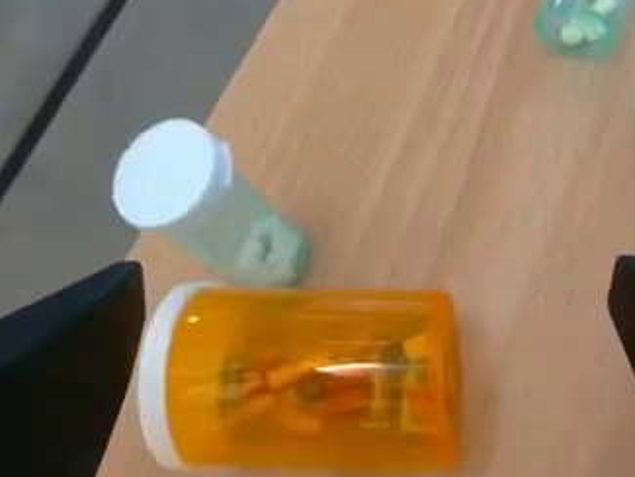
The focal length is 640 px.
If the gripper is at the image centre, which way, left or right, must it move in the image to reach the pale green bottle @ 200,202?
a) right
b) left
Answer: b
If a tape measure were stretched from the large orange bottle @ 297,378 to the pale green bottle @ 200,202, which way would it unroll in the image, right or left?
a) left
b) right
Answer: a
To crop the large orange bottle @ 297,378 out of the photo while keeping the pale green bottle @ 200,202, which edge should you trim from: bottom or top?
a) top
b) bottom
Answer: b
